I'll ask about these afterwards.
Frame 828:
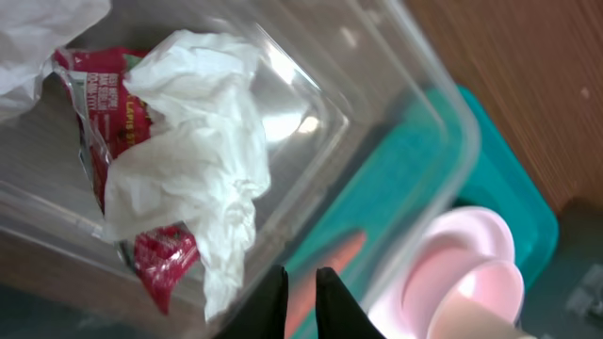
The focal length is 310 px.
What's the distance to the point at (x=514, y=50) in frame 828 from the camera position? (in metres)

0.284 m.

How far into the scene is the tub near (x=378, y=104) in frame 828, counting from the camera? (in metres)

0.236 m.

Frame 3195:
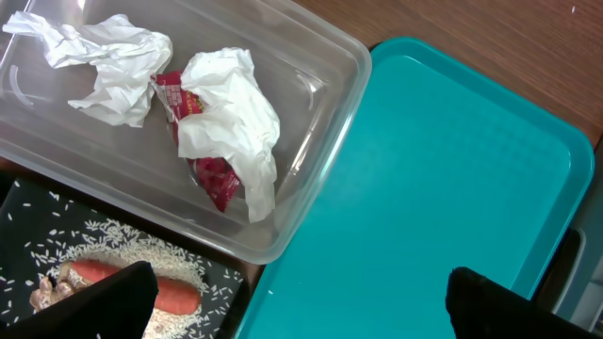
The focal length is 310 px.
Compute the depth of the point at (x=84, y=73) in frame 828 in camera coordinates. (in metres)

0.130 m.

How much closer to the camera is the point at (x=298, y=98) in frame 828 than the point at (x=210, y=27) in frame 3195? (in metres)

0.096 m.

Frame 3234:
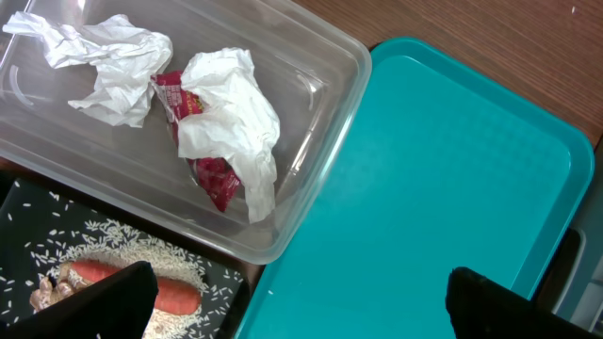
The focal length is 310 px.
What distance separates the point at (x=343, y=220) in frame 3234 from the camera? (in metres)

0.341 m.

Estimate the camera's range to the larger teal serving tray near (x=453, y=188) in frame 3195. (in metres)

0.353 m.

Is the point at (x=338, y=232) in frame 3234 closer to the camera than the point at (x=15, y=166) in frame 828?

No.

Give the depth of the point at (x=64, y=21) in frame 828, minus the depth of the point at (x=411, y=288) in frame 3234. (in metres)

-0.231 m.

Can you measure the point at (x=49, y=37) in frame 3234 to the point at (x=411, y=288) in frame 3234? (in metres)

0.425 m.

